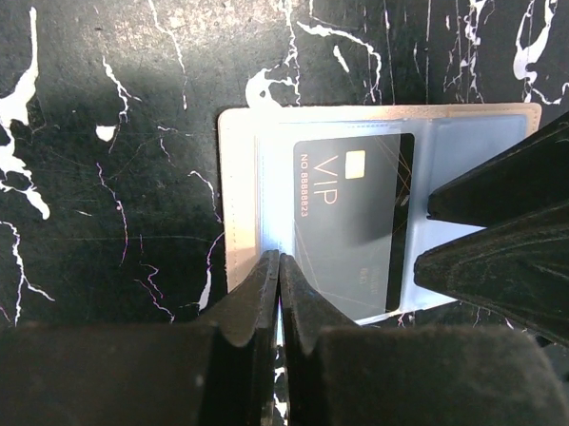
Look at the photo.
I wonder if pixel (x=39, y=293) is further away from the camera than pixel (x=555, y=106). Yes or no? No.
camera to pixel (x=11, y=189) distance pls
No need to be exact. Around 12 cm.
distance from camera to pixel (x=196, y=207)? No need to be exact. Around 14 cm.
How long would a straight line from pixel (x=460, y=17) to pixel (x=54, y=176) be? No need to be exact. Around 17 cm.
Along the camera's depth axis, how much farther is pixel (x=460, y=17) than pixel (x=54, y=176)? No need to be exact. Around 3 cm.
